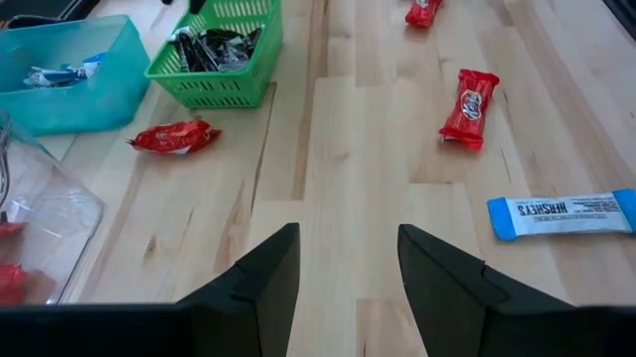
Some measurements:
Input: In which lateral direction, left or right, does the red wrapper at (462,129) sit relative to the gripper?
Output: right
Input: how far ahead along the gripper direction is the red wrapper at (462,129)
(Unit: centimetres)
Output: 17.5
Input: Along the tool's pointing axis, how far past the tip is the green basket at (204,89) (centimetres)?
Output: 23.5
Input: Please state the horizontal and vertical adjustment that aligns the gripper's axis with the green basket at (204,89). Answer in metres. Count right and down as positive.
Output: [-0.127, -0.032]
